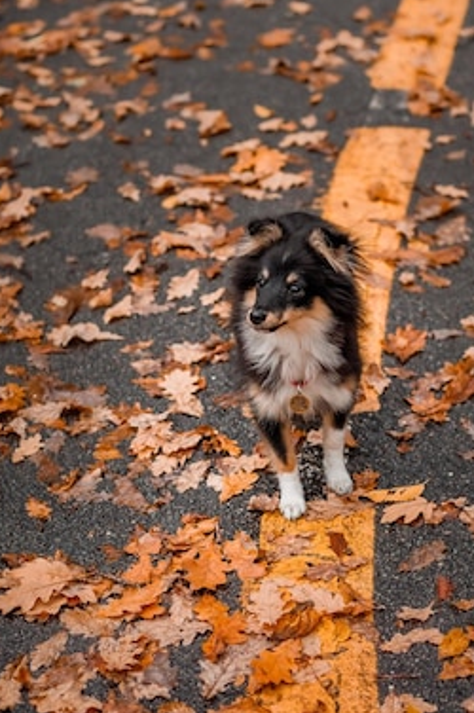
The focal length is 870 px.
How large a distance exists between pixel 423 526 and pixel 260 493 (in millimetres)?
722

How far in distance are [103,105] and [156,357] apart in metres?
2.52

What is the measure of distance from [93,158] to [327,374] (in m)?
2.95

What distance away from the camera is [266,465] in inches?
154

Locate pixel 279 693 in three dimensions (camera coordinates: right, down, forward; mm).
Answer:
(153, 1202, 3079)

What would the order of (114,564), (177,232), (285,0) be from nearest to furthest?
(114,564) < (177,232) < (285,0)

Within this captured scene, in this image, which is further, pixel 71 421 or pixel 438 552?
pixel 71 421

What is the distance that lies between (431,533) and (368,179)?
249cm

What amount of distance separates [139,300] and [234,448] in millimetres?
1194

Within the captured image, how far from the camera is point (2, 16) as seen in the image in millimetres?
7234

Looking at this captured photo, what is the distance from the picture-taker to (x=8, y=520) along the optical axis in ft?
12.4

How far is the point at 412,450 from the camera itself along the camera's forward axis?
12.7 ft

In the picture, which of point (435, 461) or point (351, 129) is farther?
point (351, 129)

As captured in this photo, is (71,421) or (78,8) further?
(78,8)

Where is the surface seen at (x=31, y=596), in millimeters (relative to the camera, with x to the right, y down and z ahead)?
(-807, 943, 3438)

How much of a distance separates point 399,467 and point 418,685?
3.43 feet

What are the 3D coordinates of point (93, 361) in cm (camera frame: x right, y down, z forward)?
(-73, 2, 448)

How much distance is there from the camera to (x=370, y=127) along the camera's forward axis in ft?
18.4

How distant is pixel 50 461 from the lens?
4010 millimetres

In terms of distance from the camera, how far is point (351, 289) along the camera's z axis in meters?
3.45

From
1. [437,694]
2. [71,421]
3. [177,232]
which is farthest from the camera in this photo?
[177,232]

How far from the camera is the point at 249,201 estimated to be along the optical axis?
17.3ft

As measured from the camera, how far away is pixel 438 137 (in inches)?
216
